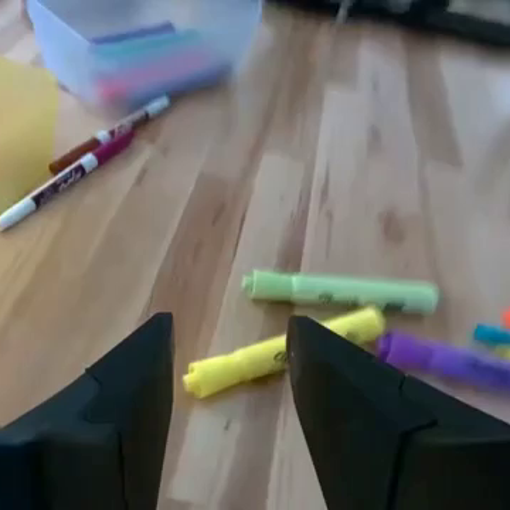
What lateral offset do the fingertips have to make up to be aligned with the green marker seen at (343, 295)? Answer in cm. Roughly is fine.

To line the gripper up with the green marker seen at (343, 295), it needs to move 8 centimetres to the right.

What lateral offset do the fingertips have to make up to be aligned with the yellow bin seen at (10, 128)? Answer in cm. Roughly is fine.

To line the gripper up with the yellow bin seen at (10, 128), it needs to move 12 centimetres to the left.

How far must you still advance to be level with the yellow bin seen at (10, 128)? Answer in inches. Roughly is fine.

Along the tool axis, the yellow bin seen at (10, 128) sits beyond the tool tip by 7 inches.

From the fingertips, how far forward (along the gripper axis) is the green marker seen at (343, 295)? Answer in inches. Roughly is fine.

In the gripper's forward direction, the gap from the tips to the green marker seen at (343, 295) measures 6 inches.

